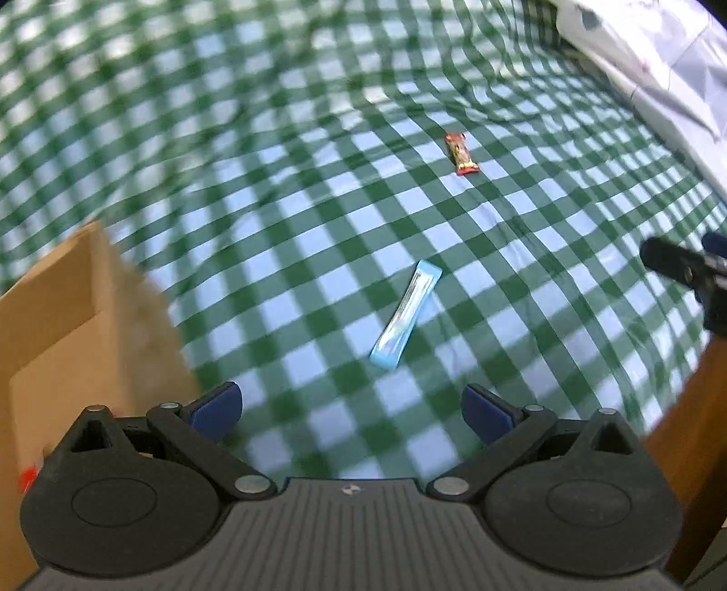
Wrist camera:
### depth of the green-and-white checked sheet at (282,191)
37.1 cm

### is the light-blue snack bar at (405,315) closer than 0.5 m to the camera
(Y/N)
Y

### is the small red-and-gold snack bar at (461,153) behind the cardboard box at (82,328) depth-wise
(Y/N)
Y

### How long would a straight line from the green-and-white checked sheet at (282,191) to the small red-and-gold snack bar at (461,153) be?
22.2 cm

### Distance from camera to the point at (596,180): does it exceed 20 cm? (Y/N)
Y

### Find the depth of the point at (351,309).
30.5 cm

